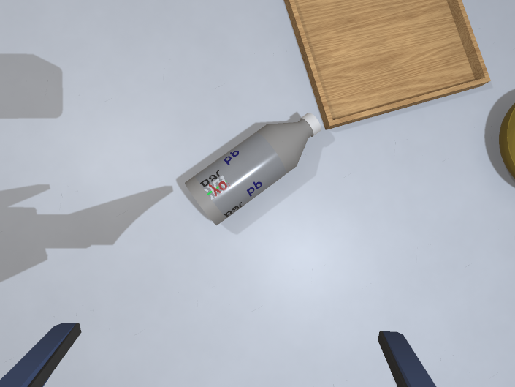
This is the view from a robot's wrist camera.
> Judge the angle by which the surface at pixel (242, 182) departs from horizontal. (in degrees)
21 degrees
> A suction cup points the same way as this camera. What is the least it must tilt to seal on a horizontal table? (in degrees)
6 degrees
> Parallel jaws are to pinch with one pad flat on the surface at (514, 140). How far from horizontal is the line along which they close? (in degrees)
90 degrees
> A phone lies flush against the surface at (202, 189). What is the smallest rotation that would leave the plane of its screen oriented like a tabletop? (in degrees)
18 degrees
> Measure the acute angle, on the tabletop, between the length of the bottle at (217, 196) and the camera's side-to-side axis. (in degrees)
37 degrees
